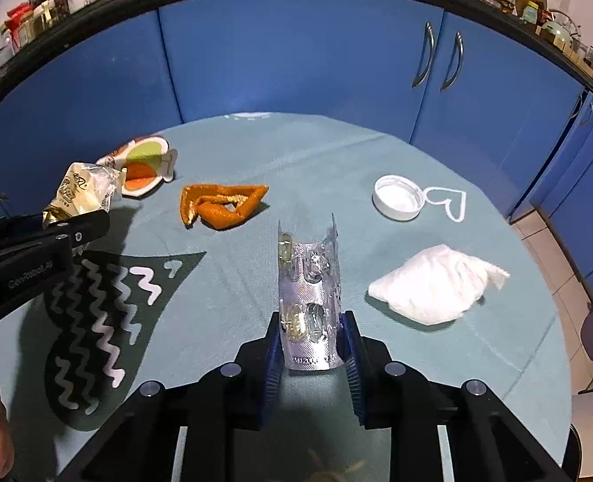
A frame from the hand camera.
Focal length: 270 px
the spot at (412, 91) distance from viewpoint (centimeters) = 34.8
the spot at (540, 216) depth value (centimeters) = 97.9
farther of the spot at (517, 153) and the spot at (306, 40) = spot at (517, 153)
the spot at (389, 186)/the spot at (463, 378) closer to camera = spot at (463, 378)
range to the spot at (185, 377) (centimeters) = 12.7
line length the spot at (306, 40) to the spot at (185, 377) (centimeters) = 34.6
